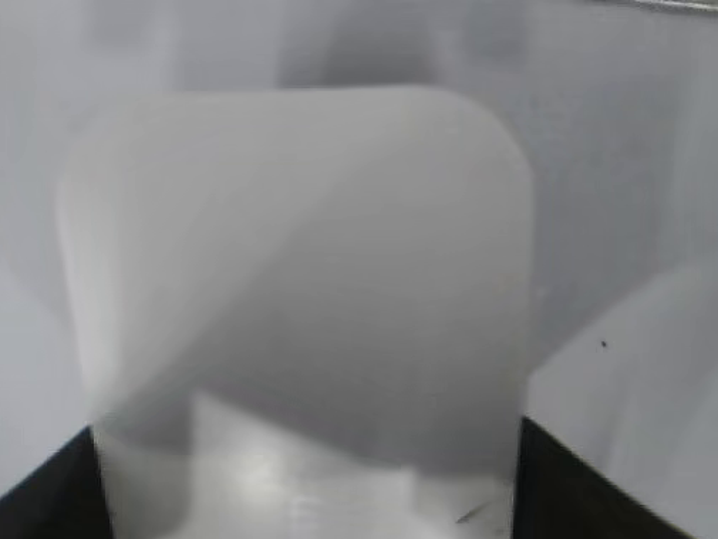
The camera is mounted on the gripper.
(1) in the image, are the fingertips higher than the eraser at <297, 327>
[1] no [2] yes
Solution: 1
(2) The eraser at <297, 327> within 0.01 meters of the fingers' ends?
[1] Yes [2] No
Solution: 2
